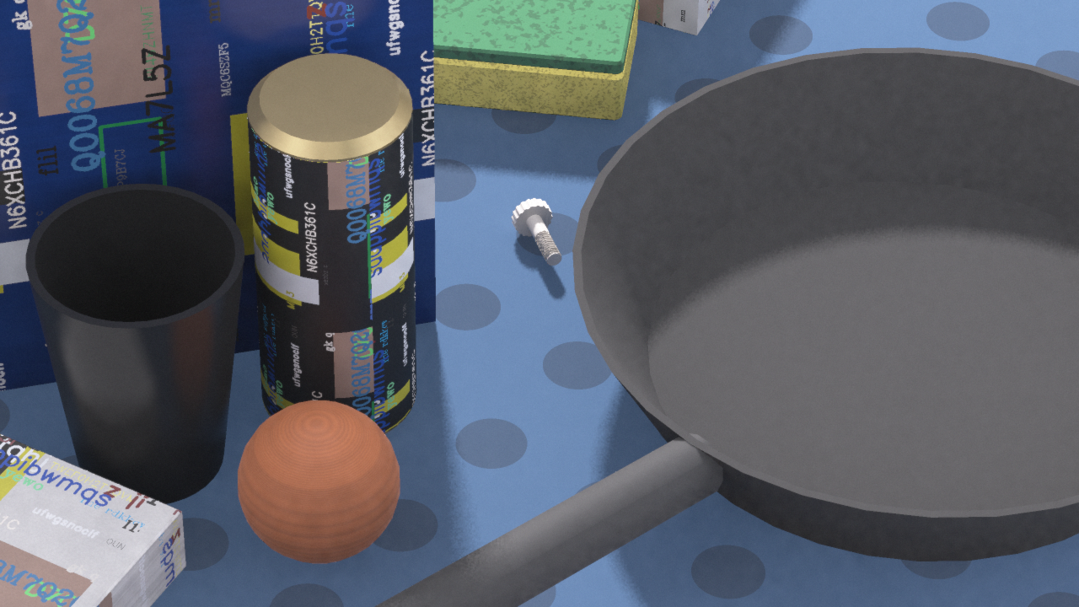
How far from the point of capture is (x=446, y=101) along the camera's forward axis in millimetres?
1424

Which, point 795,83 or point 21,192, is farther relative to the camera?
point 795,83

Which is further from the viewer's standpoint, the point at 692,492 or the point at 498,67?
the point at 498,67

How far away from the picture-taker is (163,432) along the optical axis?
1.242 meters

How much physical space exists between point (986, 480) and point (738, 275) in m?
0.129

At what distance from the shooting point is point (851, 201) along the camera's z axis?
1.382 meters

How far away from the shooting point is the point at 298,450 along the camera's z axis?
1217mm

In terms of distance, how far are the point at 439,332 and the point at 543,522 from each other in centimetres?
16.4

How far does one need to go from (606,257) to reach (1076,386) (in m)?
0.168

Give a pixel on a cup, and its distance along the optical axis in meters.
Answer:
[149, 371], 1.217 meters

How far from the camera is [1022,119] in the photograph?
137.9 cm

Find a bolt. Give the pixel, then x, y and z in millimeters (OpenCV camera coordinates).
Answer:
[536,226], at (-1, -28, 1361)

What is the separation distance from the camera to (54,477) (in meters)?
1.240

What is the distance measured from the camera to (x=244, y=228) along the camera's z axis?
1.287 meters

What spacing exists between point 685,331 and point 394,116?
16.8cm

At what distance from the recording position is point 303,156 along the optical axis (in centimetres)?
120.2

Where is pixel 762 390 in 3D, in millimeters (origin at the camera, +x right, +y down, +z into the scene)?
(77, 30, 1308)

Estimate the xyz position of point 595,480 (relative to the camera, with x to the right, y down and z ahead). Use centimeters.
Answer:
(1.9, 6.0, 128.0)

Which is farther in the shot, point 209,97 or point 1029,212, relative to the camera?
point 1029,212
